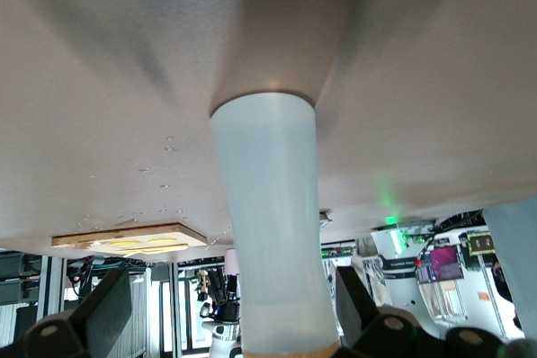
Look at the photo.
- measured depth of the bottle at <272, 233>: 19.0 cm.
- L/R offset to the bottle at <272, 233>: 2.0 cm right.
